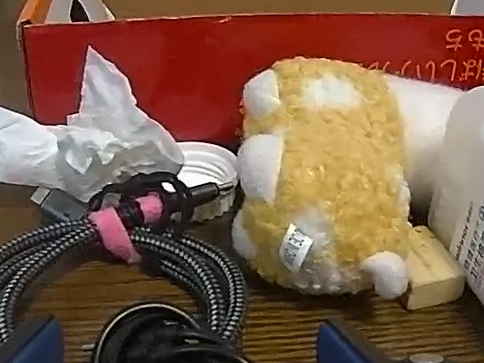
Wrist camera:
If this photo were printed on thin paper and held up to a light, would the white tissue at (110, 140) look to the left or right of the small wooden block at (436, 279) when seen from the front? left
If the image were flipped left-to-right, on which side of the small wooden block at (436, 279) would the yellow plush toy be, left or right? right
In a left-to-right mirrored copy of this picture, which half holds the white tissue: left or right? right
